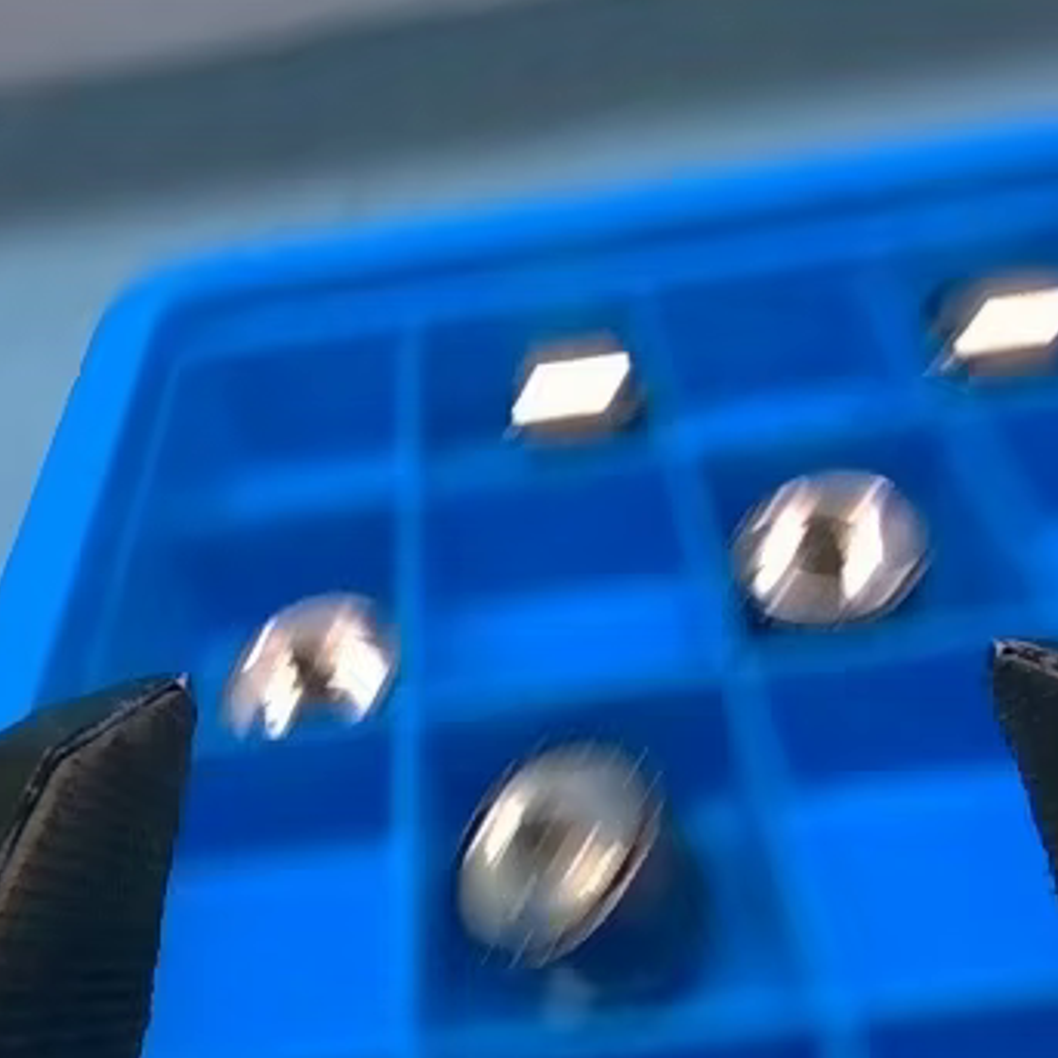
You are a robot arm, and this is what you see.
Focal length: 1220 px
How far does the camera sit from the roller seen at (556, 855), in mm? 185
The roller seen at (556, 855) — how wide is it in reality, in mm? 38
